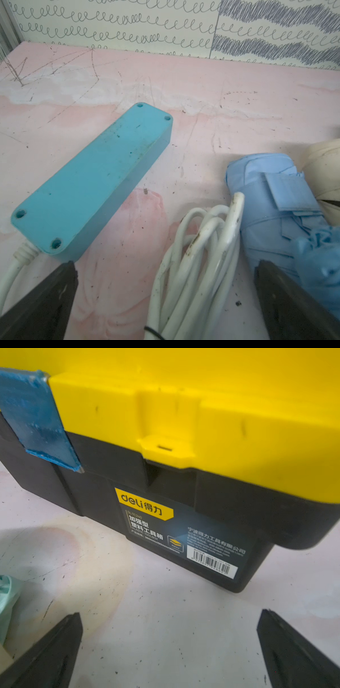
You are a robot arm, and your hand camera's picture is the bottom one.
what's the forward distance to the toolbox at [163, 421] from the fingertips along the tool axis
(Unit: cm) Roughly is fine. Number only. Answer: 3
